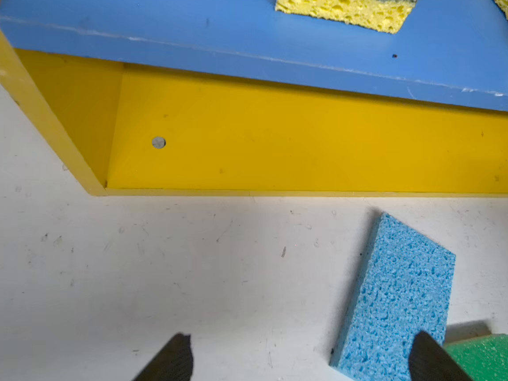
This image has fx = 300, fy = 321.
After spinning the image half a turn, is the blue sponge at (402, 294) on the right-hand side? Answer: no
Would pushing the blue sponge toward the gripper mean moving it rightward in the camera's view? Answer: no
